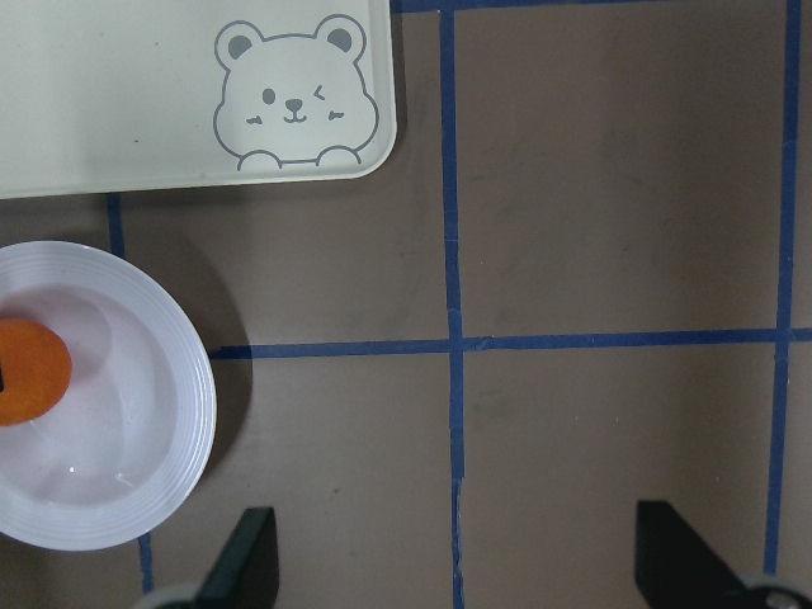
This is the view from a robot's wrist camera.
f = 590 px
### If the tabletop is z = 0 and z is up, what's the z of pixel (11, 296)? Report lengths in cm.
approximately 2.7cm

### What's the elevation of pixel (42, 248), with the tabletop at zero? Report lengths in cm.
approximately 3.2cm

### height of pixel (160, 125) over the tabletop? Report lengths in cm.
approximately 0.0cm

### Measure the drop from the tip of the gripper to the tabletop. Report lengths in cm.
approximately 26.7cm

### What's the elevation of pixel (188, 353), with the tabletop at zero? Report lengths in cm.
approximately 2.9cm

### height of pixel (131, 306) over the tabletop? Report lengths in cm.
approximately 2.8cm

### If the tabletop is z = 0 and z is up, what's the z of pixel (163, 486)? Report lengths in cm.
approximately 2.1cm

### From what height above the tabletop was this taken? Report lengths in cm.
approximately 42.0cm

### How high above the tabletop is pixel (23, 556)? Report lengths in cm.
approximately 0.0cm

